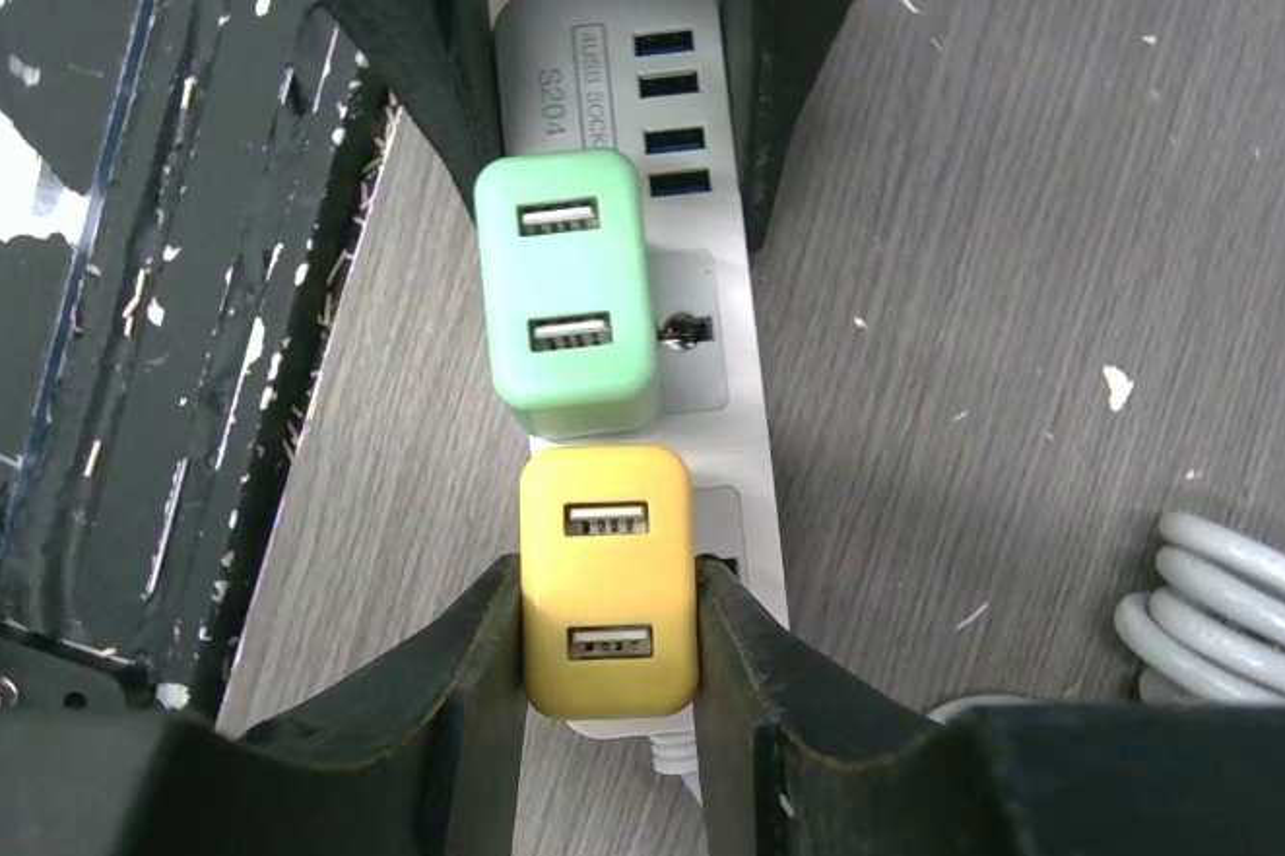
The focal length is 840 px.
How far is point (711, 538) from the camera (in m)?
0.166
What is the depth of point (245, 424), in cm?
21.8
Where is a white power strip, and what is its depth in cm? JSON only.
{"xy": [608, 66], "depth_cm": 17.3}
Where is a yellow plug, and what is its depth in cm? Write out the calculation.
Location: (608, 577)
Edge pixels: (603, 447), (612, 717)
Span in pixels = sqrt((612 - 603)^2 + (717 - 447)^2) = 270 px
True span ≈ 4.0 cm
Depth = focal length * true span / span in pixels = 840 * 4.0 / 270 = 12.4 cm
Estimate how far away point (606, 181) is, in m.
0.127
